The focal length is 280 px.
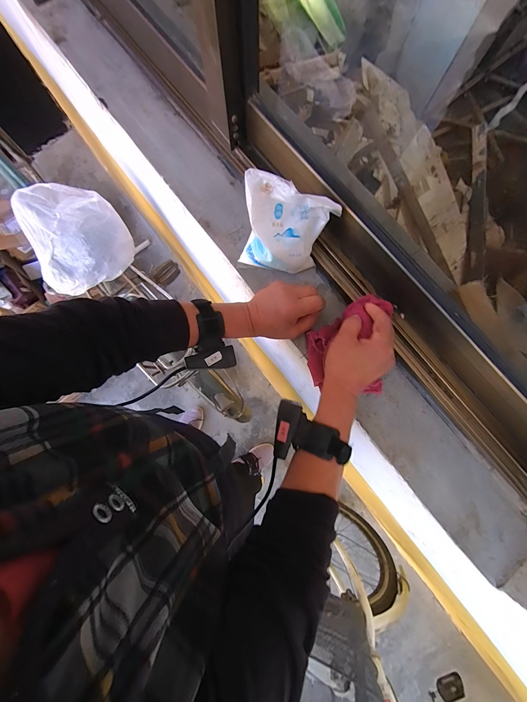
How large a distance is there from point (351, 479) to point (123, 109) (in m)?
1.416

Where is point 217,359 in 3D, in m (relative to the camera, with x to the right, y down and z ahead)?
(-0.063, 0.011, 0.395)

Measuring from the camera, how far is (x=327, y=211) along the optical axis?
368 mm

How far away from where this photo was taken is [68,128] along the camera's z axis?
1.582 meters

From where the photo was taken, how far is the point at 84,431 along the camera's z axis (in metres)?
0.244

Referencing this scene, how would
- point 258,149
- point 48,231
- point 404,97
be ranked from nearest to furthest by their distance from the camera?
point 258,149 → point 48,231 → point 404,97

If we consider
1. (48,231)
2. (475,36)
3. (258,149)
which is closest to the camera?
(258,149)

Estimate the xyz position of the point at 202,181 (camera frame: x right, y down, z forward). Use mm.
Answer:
(-102, -284, 476)

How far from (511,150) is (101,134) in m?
2.078

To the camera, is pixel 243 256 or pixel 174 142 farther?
pixel 174 142

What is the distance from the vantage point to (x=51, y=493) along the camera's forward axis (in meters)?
0.183

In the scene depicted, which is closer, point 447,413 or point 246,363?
point 447,413

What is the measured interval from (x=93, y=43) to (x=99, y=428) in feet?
2.350

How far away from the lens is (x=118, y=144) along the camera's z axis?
1150 millimetres

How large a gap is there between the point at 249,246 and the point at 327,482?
0.334 metres

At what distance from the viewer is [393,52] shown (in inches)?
56.04

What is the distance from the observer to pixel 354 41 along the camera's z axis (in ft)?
4.023

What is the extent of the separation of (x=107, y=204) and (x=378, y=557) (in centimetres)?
138.6

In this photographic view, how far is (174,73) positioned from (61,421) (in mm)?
640

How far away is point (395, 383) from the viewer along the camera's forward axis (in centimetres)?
42.4

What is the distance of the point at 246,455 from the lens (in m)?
1.244

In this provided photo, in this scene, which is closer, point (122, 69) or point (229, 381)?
point (122, 69)

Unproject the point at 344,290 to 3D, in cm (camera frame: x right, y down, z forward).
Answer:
(12.6, -9.3, 44.0)
